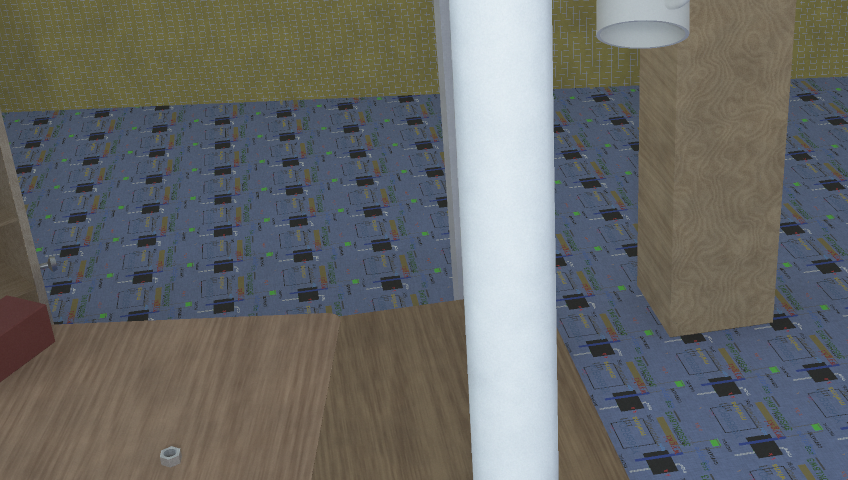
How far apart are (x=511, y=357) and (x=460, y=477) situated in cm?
48.9

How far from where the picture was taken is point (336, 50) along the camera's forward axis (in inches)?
149.19

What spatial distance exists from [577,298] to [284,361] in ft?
5.196

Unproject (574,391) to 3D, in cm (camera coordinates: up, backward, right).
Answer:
(-13.4, -107.6, 13.3)

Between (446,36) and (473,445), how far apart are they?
1.694m

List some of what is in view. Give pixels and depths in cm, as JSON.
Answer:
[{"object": "nut", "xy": [170, 456], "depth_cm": 103.1}]

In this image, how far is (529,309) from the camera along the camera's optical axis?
0.506 metres

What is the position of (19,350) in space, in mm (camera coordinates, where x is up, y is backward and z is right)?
(-106, -1169, -390)

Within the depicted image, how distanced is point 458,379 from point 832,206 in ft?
6.908

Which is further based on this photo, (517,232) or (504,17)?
(517,232)

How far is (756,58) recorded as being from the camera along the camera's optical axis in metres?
2.239

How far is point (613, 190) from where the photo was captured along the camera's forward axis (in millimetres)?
3130

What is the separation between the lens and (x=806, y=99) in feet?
11.742

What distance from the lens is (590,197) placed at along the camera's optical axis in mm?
3103

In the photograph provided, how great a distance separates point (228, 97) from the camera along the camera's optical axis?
12.756 ft

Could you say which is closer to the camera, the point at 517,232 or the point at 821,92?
the point at 517,232

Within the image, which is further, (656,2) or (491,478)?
(656,2)

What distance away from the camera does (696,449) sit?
7.124 ft
